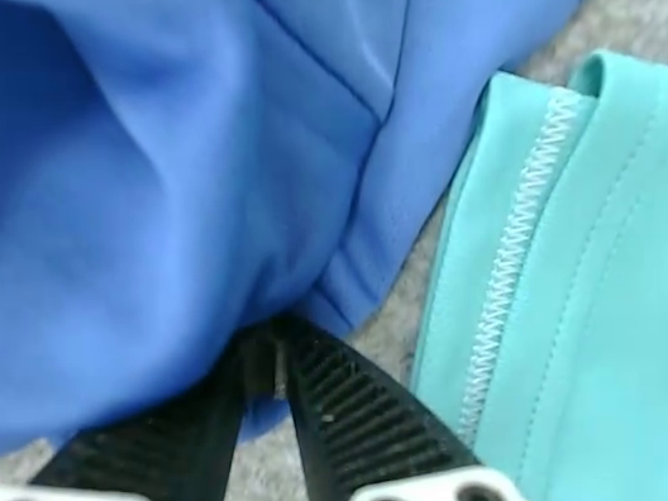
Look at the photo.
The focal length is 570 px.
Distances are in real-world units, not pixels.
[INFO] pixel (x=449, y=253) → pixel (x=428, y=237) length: 6 mm.
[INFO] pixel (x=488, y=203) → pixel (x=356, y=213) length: 27 mm.
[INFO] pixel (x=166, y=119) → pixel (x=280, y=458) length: 88 mm.
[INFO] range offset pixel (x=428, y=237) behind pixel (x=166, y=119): 56 mm.
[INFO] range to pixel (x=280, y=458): 131 mm.
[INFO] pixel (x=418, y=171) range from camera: 117 mm.
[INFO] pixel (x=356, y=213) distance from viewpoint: 119 mm.
